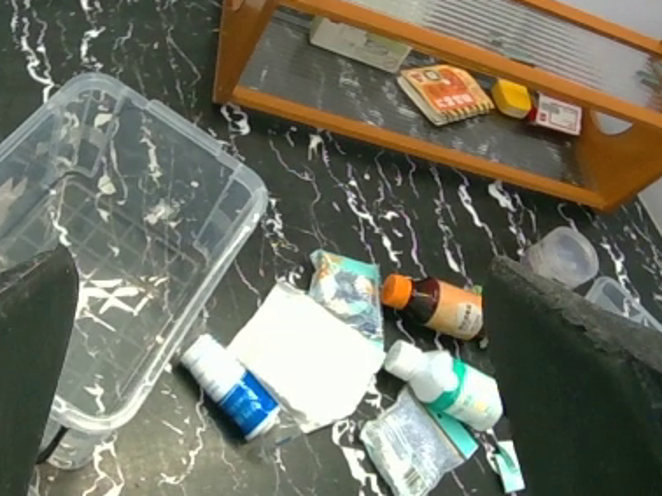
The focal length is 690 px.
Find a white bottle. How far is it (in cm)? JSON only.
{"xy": [454, 388], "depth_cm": 56.6}
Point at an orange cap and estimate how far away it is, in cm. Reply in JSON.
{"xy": [398, 286], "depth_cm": 61.0}
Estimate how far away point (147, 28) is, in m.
0.707
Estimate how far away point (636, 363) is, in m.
0.085
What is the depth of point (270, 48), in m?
0.759
